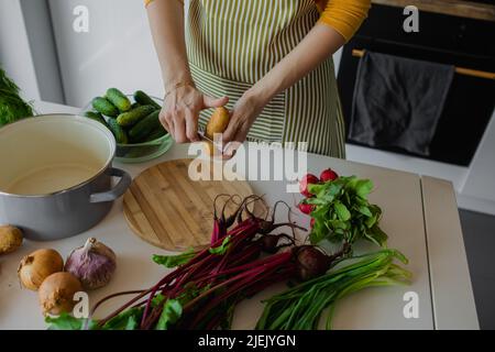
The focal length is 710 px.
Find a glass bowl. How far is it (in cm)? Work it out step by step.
Pixel: (139, 147)
Opposite edges: (80, 113), (162, 154)
Size in pixels = sqrt((162 - 80)^2 + (154 - 113)^2) = 92 px
True size: about 21.3 cm
Distance from the camera = focal length * true size / size in pixels = 710 * 21.3 / 92 = 164.4 cm
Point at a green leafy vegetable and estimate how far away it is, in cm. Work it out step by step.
Pixel: (331, 290)
Opposite edges: (256, 326), (405, 257)
Size in pixels = sqrt((405 - 256)^2 + (326 - 257)^2) = 164 px
True size: about 31.2 cm
Distance from the camera = focal length * true size / size in pixels = 710 * 31.2 / 164 = 135.1 cm
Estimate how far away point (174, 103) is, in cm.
153.9
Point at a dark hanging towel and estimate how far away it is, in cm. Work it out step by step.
Pixel: (398, 101)
Opposite edges: (358, 142), (441, 64)
Size in pixels = sqrt((441 - 358)^2 + (142 - 64)^2) = 114 px
True size: about 40.7 cm
Distance from the camera = focal length * true size / size in pixels = 710 * 40.7 / 114 = 253.5 cm
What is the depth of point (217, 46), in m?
1.750
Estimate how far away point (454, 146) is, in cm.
261.9
